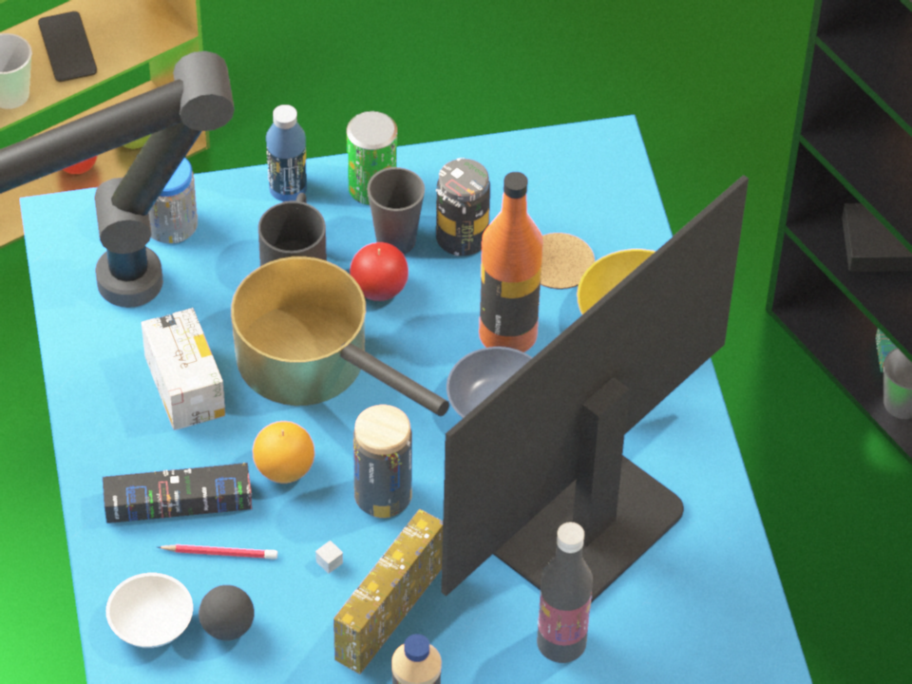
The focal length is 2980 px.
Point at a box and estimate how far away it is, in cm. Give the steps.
Pixel: (183, 369)
Opposite edges: (163, 317), (204, 421)
Apparent span = sqrt((204 - 163)^2 + (421 - 317)^2) = 112 px
True span: about 14.3 cm
Distance = focal length * true span / apparent span = 2980 * 14.3 / 112 = 380.5 cm
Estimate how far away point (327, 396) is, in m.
3.784
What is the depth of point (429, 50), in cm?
527.1
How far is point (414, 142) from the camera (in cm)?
513.8
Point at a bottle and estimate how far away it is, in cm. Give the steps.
Pixel: (416, 662)
Opposite edges: (392, 659), (440, 659)
Apparent span = 440 - 392 = 48 px
True span: about 5.5 cm
Distance = focal length * true span / apparent span = 2980 * 5.5 / 48 = 341.5 cm
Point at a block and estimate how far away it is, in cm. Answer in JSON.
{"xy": [329, 557], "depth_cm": 361.7}
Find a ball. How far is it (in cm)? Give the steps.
Pixel: (226, 612)
Opposite edges: (199, 612), (254, 612)
Apparent span = 254 - 199 = 55 px
True span: about 6.5 cm
Distance = focal length * true span / apparent span = 2980 * 6.5 / 55 = 352.2 cm
